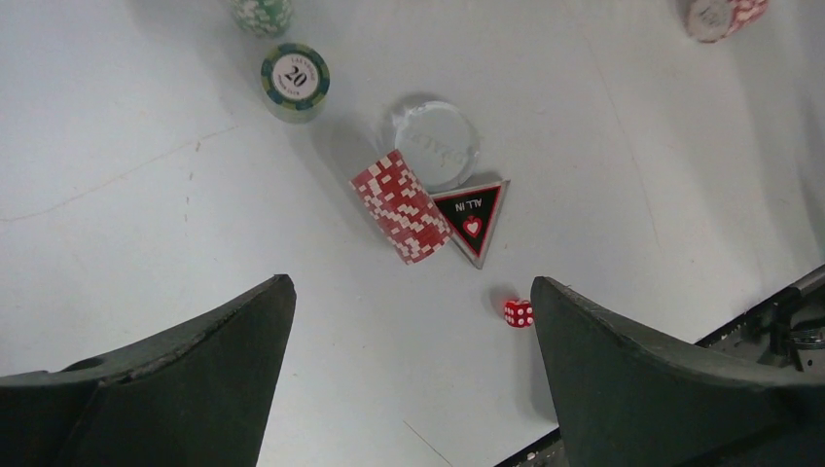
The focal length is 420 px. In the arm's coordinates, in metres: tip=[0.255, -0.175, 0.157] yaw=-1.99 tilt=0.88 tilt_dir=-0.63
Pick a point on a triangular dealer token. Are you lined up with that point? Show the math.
Triangular dealer token: pixel (468, 204)
Spot straight below the gripper: (359, 253)
Gap right in the picture ≈ 0.079 m
Gap up in the picture ≈ 0.035 m
Picture right, in the arm's axes = (cos(yaw), sin(yaw)) = (cos(-1.99), sin(-1.99)) = (-0.407, -0.913)
Picture up, in the arm's axes = (-sin(yaw), cos(yaw)) = (0.913, -0.407)
Move = gap right × picture right + gap up × picture up = 0.079 × (-0.407, -0.913) + 0.035 × (0.913, -0.407) = (0.000, -0.086) m
New position = tip + move = (0.255, -0.175) + (0.000, -0.086) = (0.255, -0.261) m
Length of the move = √(0.000² + (-0.086)²) = 0.086 m
Lined up (within 0.02 m)? 0.086 ≥ 0.02, so no
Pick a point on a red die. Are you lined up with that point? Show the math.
Red die: pixel (517, 306)
Spot straight below the gripper: (359, 253)
Gap right in the picture ≈ 0.117 m
Gap up in the picture ≈ -0.041 m
Picture right, in the arm's axes = (cos(yaw), sin(yaw)) = (cos(-1.99), sin(-1.99)) = (-0.407, -0.913)
Picture up, in the arm's axes = (-sin(yaw), cos(yaw)) = (0.913, -0.407)
Move = gap right × picture right + gap up × picture up = 0.117 × (-0.407, -0.913) + (-0.041) × (0.913, -0.407) = (-0.085, -0.090) m
New position = tip + move = (0.255, -0.175) + (-0.085, -0.090) = (0.170, -0.265) m
Length of the move = √((-0.085)² + (-0.090)²) = 0.124 m
Lined up (within 0.02 m)? 0.124 ≥ 0.02, so no
